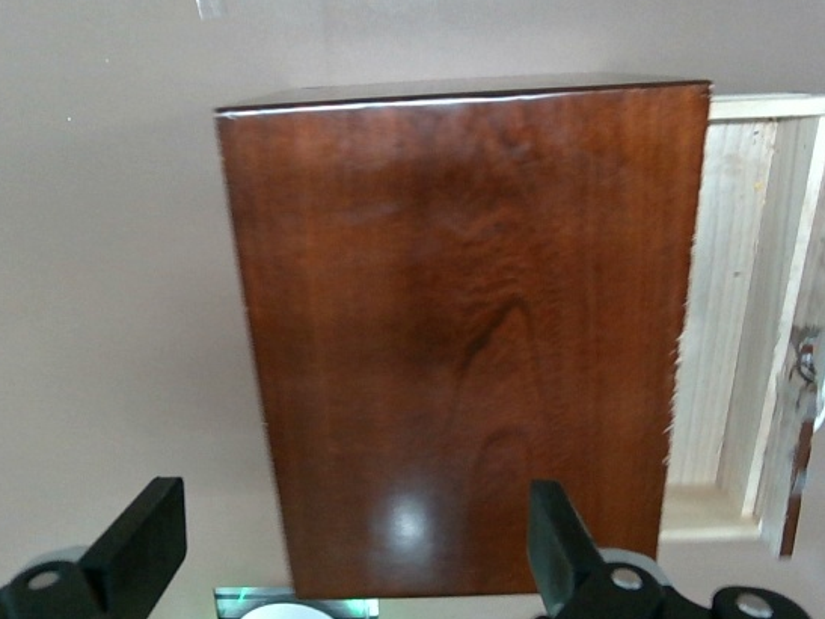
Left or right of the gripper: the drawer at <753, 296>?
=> right
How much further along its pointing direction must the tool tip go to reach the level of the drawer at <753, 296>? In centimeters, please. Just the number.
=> 25.8
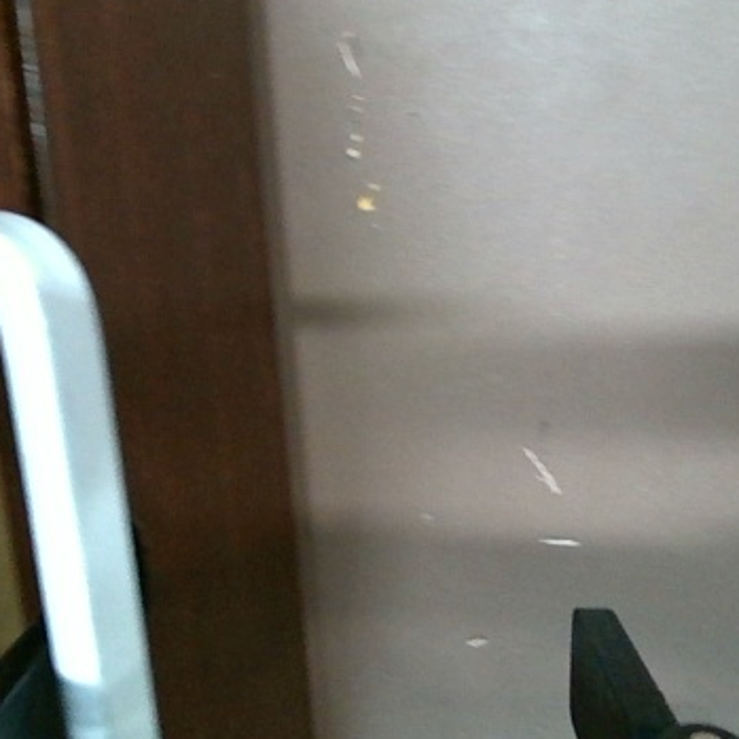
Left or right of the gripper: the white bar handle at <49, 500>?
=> left
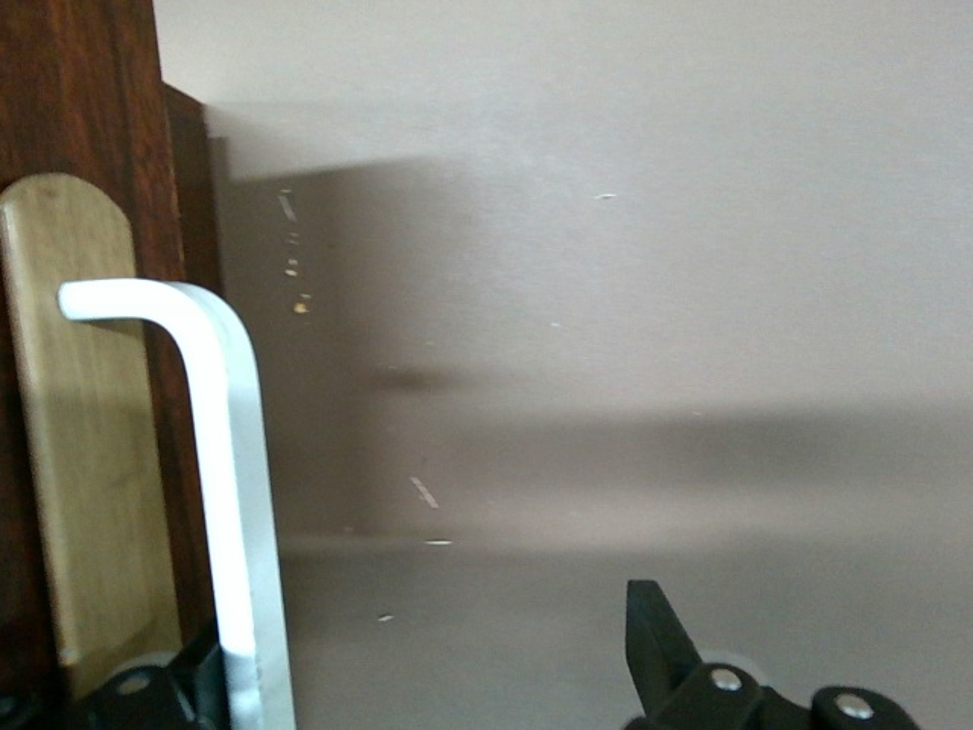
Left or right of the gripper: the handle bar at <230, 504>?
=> left
